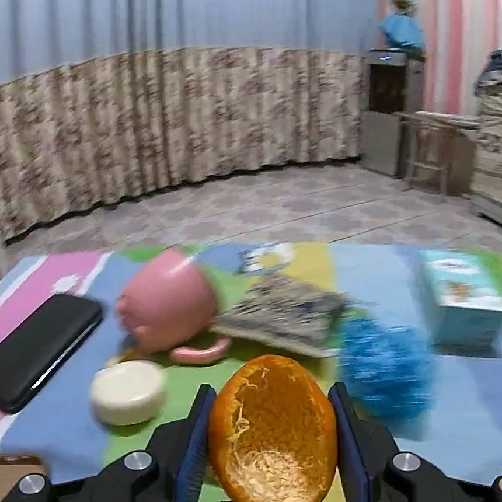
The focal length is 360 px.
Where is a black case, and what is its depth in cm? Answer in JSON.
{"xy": [36, 350], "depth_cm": 28.3}
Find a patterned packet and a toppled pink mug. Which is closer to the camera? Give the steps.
Patterned packet: at (283, 314), depth ≈ 30.8 cm
Toppled pink mug: at (169, 314), depth ≈ 27.9 cm
Depths: 27.9 < 30.8
Closer to the camera: toppled pink mug
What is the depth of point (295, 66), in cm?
222.4
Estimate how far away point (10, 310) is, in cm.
33.9
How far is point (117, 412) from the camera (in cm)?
22.6
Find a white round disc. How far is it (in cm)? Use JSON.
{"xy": [127, 392], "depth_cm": 23.6}
